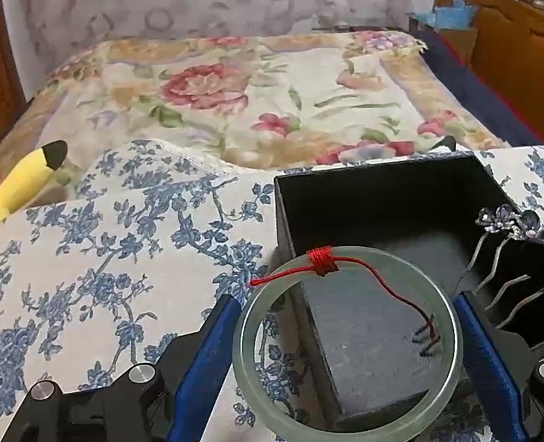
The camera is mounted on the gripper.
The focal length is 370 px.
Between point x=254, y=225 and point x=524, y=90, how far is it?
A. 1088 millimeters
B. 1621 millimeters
B
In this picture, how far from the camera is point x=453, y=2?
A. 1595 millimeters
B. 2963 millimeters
A
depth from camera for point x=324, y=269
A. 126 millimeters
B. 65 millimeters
A
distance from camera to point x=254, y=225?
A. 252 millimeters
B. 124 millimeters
A
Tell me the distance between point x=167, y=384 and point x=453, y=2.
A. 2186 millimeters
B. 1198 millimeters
A
